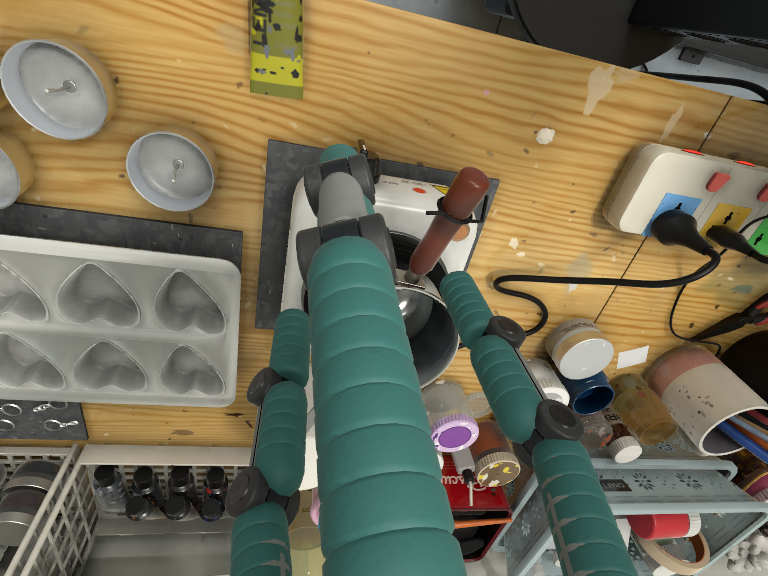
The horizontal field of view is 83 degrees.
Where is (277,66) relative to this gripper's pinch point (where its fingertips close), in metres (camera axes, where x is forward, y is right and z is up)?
(0.113, -0.064, 0.143)

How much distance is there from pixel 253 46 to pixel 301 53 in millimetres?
30

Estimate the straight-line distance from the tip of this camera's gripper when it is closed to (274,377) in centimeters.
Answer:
5.2

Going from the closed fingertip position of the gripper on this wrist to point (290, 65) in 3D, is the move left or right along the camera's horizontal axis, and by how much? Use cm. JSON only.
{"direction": "left", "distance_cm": 5.5}

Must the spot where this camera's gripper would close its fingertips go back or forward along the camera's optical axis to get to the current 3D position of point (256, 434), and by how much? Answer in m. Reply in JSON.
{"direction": "back", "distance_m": 0.027}

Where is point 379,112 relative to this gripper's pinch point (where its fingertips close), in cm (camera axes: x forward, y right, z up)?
(14.6, 0.3, 12.6)

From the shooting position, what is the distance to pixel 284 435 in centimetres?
14.0

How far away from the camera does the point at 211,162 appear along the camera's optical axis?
30.8cm

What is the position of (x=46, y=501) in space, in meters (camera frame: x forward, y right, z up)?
(0.420, -0.326, -0.206)

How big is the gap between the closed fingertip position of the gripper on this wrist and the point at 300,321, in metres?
0.037

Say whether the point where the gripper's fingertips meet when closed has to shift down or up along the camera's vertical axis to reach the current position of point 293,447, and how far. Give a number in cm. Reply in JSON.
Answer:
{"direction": "down", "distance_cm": 5.5}

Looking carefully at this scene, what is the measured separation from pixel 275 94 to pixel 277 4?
0.185ft

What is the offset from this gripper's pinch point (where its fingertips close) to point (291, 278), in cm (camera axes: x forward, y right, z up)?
(15.4, -6.4, 0.3)

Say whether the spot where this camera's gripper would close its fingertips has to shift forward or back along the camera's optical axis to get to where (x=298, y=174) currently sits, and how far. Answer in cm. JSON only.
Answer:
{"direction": "forward", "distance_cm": 16.0}

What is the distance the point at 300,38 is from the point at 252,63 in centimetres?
3.6

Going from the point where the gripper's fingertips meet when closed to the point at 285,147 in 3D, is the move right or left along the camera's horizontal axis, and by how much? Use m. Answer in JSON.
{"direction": "left", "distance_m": 0.066}

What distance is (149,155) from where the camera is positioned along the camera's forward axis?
12.34 inches

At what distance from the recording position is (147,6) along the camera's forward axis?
0.880 feet

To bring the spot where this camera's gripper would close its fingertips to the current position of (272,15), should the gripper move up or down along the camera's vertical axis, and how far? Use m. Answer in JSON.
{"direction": "up", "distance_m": 0.163}

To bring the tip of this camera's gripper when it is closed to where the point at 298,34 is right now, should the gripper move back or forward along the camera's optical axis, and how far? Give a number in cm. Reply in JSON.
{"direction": "forward", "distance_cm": 10.2}
